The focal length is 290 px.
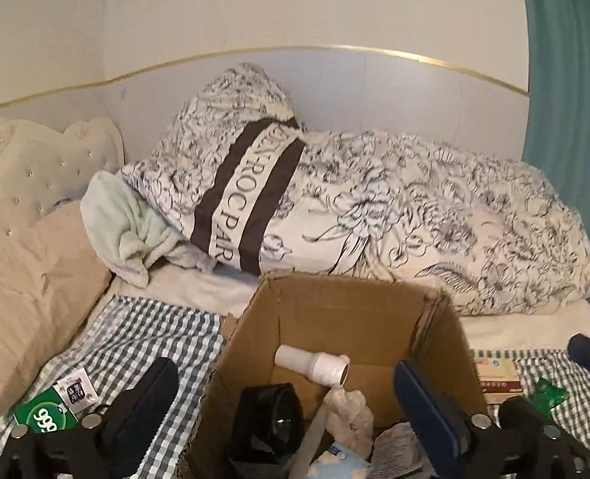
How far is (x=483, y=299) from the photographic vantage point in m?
0.45

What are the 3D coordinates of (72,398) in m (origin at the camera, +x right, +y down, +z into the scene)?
(-0.324, 0.216, 0.278)

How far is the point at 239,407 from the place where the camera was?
207 mm

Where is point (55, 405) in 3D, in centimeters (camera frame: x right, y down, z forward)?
(-28.1, 17.9, 20.6)

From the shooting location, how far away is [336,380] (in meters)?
0.33

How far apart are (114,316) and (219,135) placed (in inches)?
16.40

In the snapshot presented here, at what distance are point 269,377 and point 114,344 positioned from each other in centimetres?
27.2

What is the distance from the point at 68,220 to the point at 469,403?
0.78 metres

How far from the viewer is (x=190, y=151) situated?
670 millimetres

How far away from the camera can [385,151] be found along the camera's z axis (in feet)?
2.07

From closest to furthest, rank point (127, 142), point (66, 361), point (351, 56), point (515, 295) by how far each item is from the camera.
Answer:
point (66, 361) < point (515, 295) < point (351, 56) < point (127, 142)

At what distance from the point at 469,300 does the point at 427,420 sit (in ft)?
1.50

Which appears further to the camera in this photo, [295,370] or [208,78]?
[208,78]

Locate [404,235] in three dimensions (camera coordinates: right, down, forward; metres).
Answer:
(0.188, -0.011, 0.473)

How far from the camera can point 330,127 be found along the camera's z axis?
111.4 centimetres

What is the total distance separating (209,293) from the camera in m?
0.54

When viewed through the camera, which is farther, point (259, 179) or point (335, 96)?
point (335, 96)

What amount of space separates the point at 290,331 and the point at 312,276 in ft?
0.31

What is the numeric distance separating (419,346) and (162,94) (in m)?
1.46

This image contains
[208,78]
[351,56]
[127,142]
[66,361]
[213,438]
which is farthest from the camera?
[127,142]

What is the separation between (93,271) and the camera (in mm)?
488

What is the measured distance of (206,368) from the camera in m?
0.37

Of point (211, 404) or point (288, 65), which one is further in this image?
point (288, 65)
